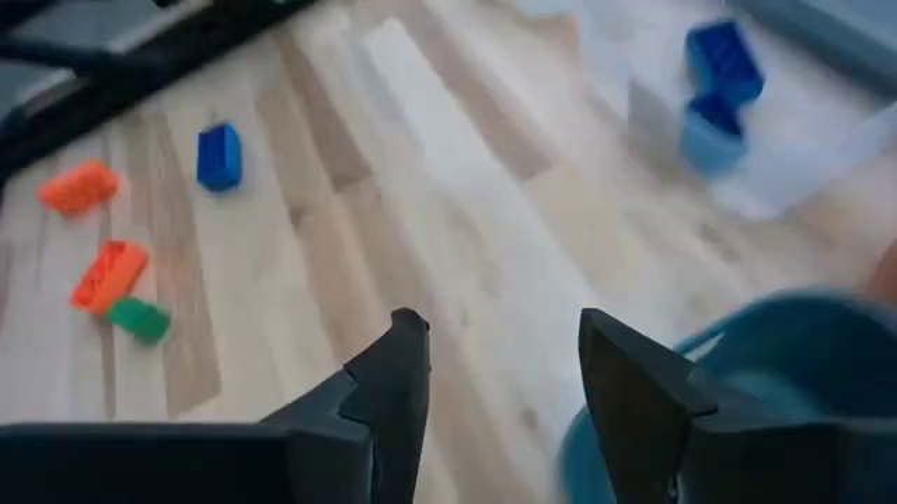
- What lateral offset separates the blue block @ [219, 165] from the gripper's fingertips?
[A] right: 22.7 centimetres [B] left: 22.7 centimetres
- B
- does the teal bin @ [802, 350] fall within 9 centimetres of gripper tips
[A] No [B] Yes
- A
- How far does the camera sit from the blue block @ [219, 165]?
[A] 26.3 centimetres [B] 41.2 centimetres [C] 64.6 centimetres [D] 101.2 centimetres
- B
